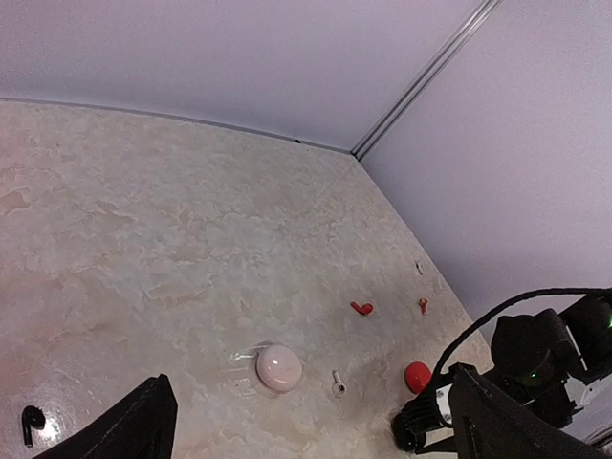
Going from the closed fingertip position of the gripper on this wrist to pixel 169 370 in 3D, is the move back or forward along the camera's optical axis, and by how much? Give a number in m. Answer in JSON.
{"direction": "forward", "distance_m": 0.171}

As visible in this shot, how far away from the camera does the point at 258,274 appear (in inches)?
16.11

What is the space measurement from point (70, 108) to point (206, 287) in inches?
13.14

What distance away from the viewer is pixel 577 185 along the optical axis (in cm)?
57.7

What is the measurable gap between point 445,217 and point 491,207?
124mm

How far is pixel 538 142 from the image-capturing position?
2.077 feet

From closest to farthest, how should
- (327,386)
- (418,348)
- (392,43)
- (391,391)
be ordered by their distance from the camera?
1. (327,386)
2. (391,391)
3. (418,348)
4. (392,43)

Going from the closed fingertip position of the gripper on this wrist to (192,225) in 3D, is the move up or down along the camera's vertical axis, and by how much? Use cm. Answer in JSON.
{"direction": "up", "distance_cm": 5.7}

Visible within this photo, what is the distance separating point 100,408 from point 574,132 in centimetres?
91.9

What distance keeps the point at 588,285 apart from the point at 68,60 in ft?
3.47

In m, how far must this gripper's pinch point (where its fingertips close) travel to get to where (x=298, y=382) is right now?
0.25

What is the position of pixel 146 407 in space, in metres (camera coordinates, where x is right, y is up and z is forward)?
(-0.046, -0.051, 0.080)

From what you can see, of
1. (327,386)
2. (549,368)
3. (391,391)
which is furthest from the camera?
(391,391)

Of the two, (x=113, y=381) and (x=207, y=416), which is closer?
(x=113, y=381)

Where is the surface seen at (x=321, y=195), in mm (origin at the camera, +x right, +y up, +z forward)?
(28, 66, 643)

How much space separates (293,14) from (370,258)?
454 millimetres

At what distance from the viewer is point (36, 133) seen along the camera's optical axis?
32.2cm

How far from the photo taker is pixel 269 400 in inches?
11.93

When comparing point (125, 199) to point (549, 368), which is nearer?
point (549, 368)

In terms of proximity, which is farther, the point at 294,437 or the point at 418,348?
the point at 418,348

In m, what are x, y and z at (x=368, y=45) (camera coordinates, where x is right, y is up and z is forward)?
(0.132, 0.396, 0.644)

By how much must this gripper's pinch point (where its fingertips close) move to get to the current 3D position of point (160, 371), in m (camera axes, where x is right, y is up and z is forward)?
(-0.130, -0.073, 0.165)

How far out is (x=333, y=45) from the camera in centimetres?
60.2

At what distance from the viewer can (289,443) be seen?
0.918ft

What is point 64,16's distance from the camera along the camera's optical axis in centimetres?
30.6

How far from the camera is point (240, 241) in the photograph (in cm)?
43.1

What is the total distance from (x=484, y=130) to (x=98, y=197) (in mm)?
802
